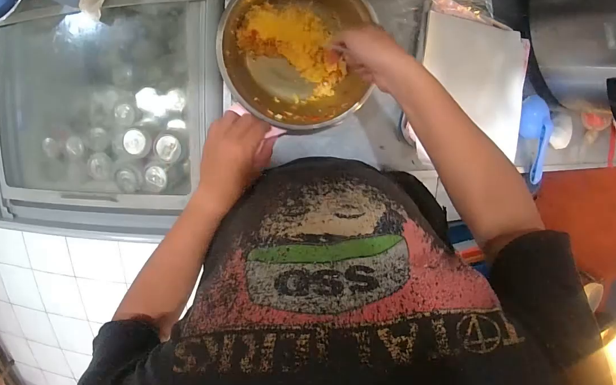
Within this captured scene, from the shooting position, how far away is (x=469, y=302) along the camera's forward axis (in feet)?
0.745

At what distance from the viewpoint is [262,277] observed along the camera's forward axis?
0.269 m

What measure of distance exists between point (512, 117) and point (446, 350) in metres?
0.607

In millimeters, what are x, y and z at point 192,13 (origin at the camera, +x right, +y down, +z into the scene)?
(-201, -313, 533)

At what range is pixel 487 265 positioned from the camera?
1.121 feet

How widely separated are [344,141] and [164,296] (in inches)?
15.49

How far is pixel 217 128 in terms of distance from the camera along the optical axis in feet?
1.548

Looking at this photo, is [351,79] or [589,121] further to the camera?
[589,121]

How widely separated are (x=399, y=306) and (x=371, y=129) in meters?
0.458

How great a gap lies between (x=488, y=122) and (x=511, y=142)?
0.075 m

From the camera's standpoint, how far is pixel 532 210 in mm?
341

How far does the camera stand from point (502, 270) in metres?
0.310

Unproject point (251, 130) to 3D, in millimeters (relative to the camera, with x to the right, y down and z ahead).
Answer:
(-77, -84, 465)

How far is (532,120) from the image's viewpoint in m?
0.667

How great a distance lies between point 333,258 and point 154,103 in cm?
61.2

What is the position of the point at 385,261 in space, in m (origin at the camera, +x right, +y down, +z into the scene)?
(0.063, 0.057, 0.275)

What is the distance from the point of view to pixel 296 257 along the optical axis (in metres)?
0.290

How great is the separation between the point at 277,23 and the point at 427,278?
440mm

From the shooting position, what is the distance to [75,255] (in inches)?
57.75
